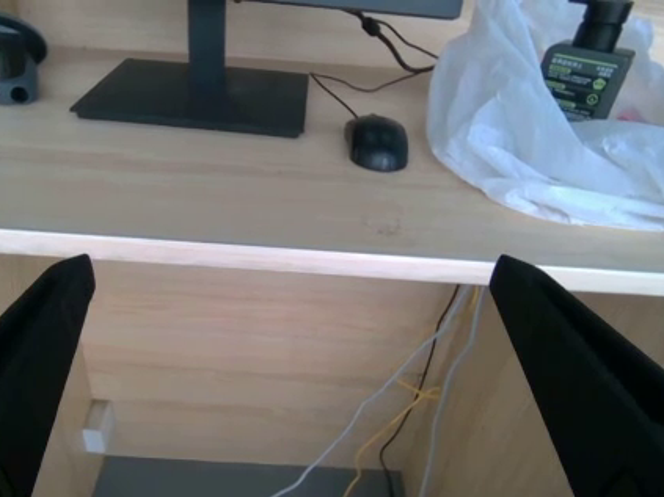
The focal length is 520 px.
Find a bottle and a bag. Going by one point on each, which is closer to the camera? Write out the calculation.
Bottle: at (584, 68), depth ≈ 43.3 cm
Bag: at (616, 173), depth ≈ 36.5 cm
Depths: 36.5 < 43.3
Closer: bag
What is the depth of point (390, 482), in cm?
121.8
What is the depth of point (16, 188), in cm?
38.0
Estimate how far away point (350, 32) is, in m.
0.701
